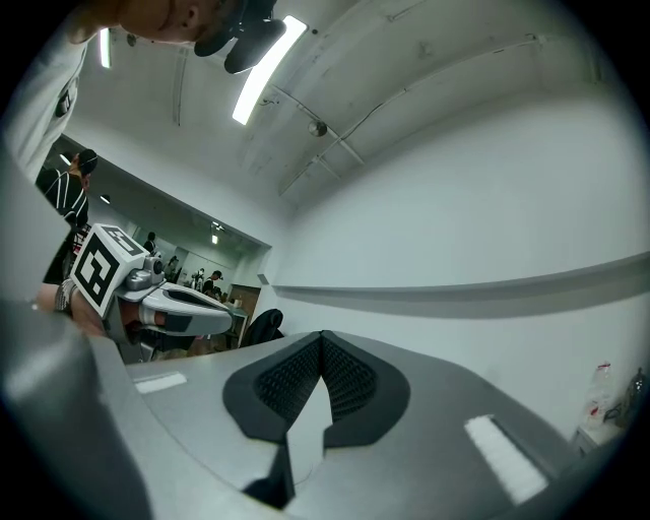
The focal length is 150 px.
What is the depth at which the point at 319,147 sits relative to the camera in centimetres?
190.8

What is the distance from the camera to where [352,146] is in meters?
1.659

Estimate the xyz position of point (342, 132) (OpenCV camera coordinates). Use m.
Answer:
(0.199, -1.483, 1.512)

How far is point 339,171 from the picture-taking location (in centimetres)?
207.2

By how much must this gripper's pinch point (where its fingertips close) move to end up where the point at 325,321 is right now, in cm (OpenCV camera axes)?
(0.2, 58.4, 132.9)

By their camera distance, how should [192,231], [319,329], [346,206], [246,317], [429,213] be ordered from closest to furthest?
[429,213] < [319,329] < [346,206] < [246,317] < [192,231]

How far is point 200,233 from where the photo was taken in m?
4.498

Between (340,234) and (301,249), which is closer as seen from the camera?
(340,234)

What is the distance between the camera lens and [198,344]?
212.1 centimetres

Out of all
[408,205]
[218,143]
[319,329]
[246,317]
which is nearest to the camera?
[408,205]

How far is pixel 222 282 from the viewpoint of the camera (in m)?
4.616

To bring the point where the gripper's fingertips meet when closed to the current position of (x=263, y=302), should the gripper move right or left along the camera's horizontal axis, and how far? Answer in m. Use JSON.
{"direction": "left", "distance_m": 1.075}

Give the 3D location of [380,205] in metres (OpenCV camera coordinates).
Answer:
(0.487, -0.461, 1.284)

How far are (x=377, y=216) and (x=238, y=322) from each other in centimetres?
409.8

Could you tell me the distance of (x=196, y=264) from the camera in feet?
14.024

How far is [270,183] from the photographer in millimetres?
2741

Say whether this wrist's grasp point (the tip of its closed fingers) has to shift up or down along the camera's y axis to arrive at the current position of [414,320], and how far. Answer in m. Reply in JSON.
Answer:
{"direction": "down", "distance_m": 0.351}

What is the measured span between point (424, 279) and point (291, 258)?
1.821 m

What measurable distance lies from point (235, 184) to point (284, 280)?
187.3 cm

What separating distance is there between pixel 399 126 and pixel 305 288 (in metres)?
2.226

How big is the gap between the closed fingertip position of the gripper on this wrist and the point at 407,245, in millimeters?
1006

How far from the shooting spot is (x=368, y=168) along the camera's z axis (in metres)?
1.694

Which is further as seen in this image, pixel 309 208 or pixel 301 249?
pixel 309 208

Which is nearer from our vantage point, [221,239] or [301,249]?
[301,249]

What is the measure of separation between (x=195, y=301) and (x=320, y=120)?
1.886m

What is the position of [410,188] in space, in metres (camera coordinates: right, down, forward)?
(0.690, -0.559, 1.086)

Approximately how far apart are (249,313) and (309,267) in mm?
2614
